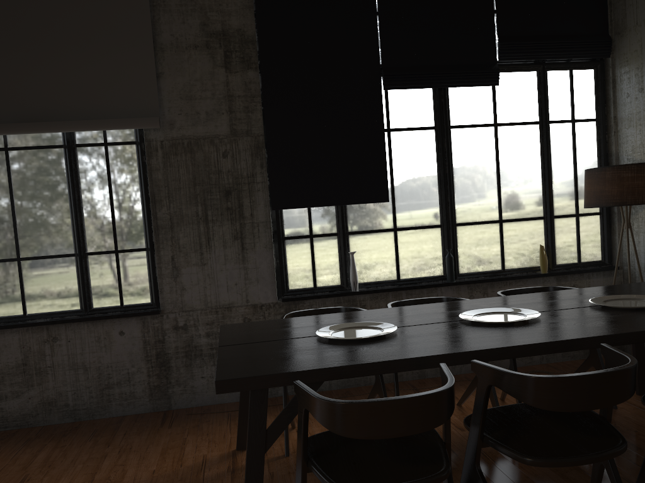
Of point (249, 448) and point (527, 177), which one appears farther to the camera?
point (527, 177)

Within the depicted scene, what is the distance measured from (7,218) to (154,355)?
1.88 metres

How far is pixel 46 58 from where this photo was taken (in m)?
5.11

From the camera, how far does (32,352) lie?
17.3ft

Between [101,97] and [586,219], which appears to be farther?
[586,219]

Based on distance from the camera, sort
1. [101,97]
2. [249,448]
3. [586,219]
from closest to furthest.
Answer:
[249,448]
[101,97]
[586,219]

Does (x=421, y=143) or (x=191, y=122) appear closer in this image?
(x=191, y=122)

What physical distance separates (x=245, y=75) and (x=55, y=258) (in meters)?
2.54

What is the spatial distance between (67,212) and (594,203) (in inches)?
199

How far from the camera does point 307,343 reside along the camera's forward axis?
3.44 m

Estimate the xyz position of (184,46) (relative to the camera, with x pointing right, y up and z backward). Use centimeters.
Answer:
(-131, 204, -533)

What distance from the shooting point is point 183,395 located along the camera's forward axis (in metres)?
5.51

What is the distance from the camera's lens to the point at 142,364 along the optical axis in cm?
543

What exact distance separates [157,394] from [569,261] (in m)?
4.62

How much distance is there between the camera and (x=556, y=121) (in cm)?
609

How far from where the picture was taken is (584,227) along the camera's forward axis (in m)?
6.23

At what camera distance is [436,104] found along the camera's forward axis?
5856 millimetres

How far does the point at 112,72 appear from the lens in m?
5.20

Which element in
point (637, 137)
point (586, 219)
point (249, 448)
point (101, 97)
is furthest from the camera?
point (586, 219)

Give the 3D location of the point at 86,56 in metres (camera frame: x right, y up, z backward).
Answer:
(-2.18, 1.87, -5.16)

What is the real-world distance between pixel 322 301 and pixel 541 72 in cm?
342

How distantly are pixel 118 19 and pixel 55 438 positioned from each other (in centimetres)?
385

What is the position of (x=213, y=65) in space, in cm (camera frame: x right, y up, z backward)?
(-105, 187, -539)
